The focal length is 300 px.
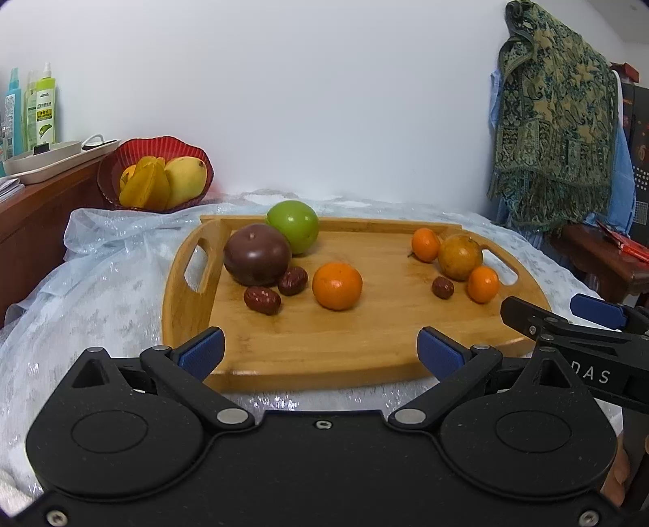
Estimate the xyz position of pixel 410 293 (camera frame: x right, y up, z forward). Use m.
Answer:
(0.087, -0.038, 0.292)

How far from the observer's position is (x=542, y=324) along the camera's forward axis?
0.426 feet

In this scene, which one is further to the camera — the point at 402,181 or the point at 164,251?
the point at 402,181

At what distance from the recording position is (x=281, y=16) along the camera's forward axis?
49.2cm

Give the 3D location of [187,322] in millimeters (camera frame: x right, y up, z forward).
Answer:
(-100, -49, 205)

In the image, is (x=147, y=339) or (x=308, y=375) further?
(x=147, y=339)

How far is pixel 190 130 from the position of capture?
57.7 cm

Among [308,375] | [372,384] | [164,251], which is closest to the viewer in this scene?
[308,375]

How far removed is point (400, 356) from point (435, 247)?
182mm

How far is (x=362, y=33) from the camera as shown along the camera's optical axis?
535mm

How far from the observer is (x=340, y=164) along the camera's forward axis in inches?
26.56

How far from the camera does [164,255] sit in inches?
12.61

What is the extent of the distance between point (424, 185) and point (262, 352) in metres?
0.655

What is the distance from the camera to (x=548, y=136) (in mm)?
560

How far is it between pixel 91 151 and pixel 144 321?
0.397m

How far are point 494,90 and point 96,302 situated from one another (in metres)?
0.911

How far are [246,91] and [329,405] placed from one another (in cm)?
61.1

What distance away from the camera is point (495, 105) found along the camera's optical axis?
627 mm

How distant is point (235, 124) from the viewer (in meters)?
0.592

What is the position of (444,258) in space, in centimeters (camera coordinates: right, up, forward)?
(13.3, -0.3, 31.4)

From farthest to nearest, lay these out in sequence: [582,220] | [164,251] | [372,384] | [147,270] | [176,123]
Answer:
1. [582,220]
2. [176,123]
3. [164,251]
4. [147,270]
5. [372,384]

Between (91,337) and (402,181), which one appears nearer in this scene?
(91,337)

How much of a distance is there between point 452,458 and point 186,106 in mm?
700
